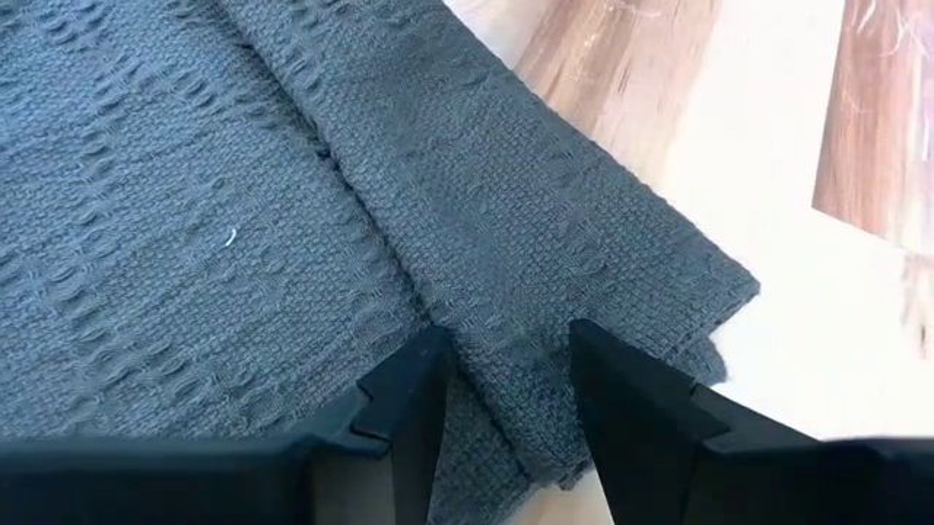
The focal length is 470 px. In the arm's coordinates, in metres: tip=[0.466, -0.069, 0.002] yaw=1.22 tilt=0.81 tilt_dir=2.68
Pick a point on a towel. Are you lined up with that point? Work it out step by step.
Towel: pixel (511, 350)
Going straight down, the gripper lands at: (513, 350)
Error right in the picture ≈ 0.000 m
Error up in the picture ≈ 0.000 m
Picture right, in the arm's axes = (cos(yaw), sin(yaw)) = (cos(1.22), sin(1.22)) = (0.344, 0.939)
Picture up, in the arm's axes = (-sin(yaw), cos(yaw)) = (-0.939, 0.344)
Move = error right · picture right + error up · picture up = 0.000 · (0.344, 0.939) + 0.000 · (-0.939, 0.344) = (0.000, 0.000) m
New position = tip + move = (0.466, -0.069) + (0.000, 0.000) = (0.466, -0.069) m
Distance to move = √(0.000² + 0.000²) = 0.000 m
Lined up (within 0.02 m)? 0.000 < 0.02, so yes
